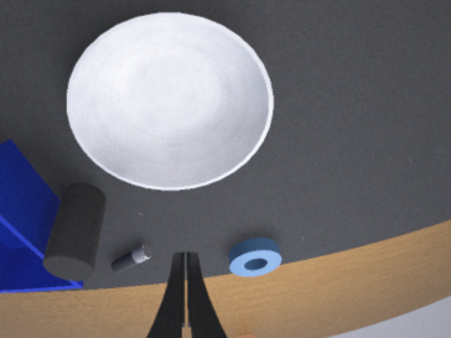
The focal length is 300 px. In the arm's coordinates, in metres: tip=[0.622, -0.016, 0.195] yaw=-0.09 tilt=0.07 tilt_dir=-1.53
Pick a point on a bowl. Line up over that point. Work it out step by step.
Bowl: at (170, 102)
Spot straight below the gripper: (181, 93)
Gap right in the picture ≈ -0.009 m
Gap up in the picture ≈ -0.007 m
Picture right, in the arm's axes = (cos(yaw), sin(yaw)) = (cos(-0.09), sin(-0.09)) = (0.996, -0.090)
Picture up, in the arm's axes = (-sin(yaw), cos(yaw)) = (0.090, 0.996)
Move = gap right · picture right + gap up · picture up = -0.009 · (0.996, -0.090) + (-0.007) · (0.090, 0.996) = (-0.010, -0.006) m
Goal = tip + move = (0.622, -0.016) + (-0.010, -0.006) = (0.612, -0.022) m
Length of the move = √((-0.010)² + (-0.006)²) = 0.012 m
Lined up before the move (within 0.02 m)? 0.012 < 0.02, so yes
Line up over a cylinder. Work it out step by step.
Cylinder: at (76, 233)
Spot straight below the gripper: (181, 93)
Gap right in the picture ≈ -0.096 m
Gap up in the picture ≈ -0.097 m
Picture right, in the arm's axes = (cos(yaw), sin(yaw)) = (cos(-0.09), sin(-0.09)) = (0.996, -0.090)
Picture up, in the arm's axes = (-sin(yaw), cos(yaw)) = (0.090, 0.996)
Move = gap right · picture right + gap up · picture up = -0.096 · (0.996, -0.090) + (-0.097) · (0.090, 0.996) = (-0.104, -0.088) m
Goal = tip + move = (0.622, -0.016) + (-0.104, -0.088) = (0.518, -0.104) m
Length of the move = √((-0.104)² + (-0.088)²) = 0.136 m
Lined up before the move (within 0.02 m)? 0.136 ≥ 0.02, so no
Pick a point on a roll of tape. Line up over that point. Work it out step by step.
Roll of tape: at (254, 251)
Spot straight below the gripper: (181, 93)
Gap right in the picture ≈ 0.086 m
Gap up in the picture ≈ -0.204 m
Picture right, in the arm's axes = (cos(yaw), sin(yaw)) = (cos(-0.09), sin(-0.09)) = (0.996, -0.090)
Picture up, in the arm's axes = (-sin(yaw), cos(yaw)) = (0.090, 0.996)
Move = gap right · picture right + gap up · picture up = 0.086 · (0.996, -0.090) + (-0.204) · (0.090, 0.996) = (0.067, -0.211) m
Goal = tip + move = (0.622, -0.016) + (0.067, -0.211) = (0.689, -0.227) m
Length of the move = √(0.067² + (-0.211)²) = 0.221 m
Lined up before the move (within 0.02 m)? 0.221 ≥ 0.02, so no
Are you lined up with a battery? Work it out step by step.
Battery: at (131, 259)
Spot straight below the gripper: (181, 93)
Gap right in the picture ≈ -0.068 m
Gap up in the picture ≈ -0.219 m
Picture right, in the arm's axes = (cos(yaw), sin(yaw)) = (cos(-0.09), sin(-0.09)) = (0.996, -0.090)
Picture up, in the arm's axes = (-sin(yaw), cos(yaw)) = (0.090, 0.996)
Move = gap right · picture right + gap up · picture up = -0.068 · (0.996, -0.090) + (-0.219) · (0.090, 0.996) = (-0.087, -0.212) m
Goal = tip + move = (0.622, -0.016) + (-0.087, -0.212) = (0.535, -0.228) m
Length of the move = √((-0.087)² + (-0.212)²) = 0.229 m
Lined up (within 0.02 m)? 0.229 ≥ 0.02, so no
